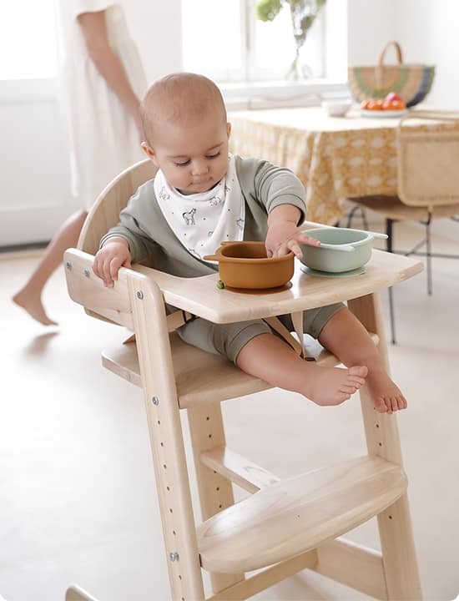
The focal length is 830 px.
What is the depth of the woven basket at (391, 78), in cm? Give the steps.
Edges: (347, 74), (435, 74)
Physical size: about 36.0 cm
Apparent size = 435 - 347 = 88 px
Depth = focal length * physical size / apparent size = 830 * 36.0 / 88 = 339.5 cm
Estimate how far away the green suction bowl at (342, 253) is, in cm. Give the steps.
Edges: (301, 247), (371, 252)
Physical size: about 10.0 cm
Apparent size = sqrt((371 - 301)^2 + (252 - 247)^2) = 70 px
Depth = focal length * physical size / apparent size = 830 * 10.0 / 70 = 118.6 cm
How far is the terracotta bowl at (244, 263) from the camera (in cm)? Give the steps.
Edges: (204, 258), (294, 258)
Physical size: about 12.0 cm
Apparent size = 294 - 204 = 90 px
Depth = focal length * physical size / apparent size = 830 * 12.0 / 90 = 110.7 cm
